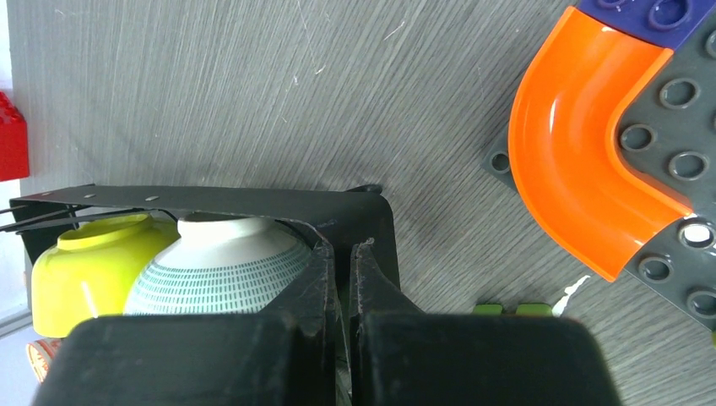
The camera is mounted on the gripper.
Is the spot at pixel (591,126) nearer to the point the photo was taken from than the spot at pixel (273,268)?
yes
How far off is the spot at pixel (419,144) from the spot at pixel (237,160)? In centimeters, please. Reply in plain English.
I get 13.7 cm.
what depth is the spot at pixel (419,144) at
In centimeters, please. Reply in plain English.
The camera is 18.1 cm from the spot at pixel (419,144).
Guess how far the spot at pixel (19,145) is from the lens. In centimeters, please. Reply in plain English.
Around 46.9 cm.
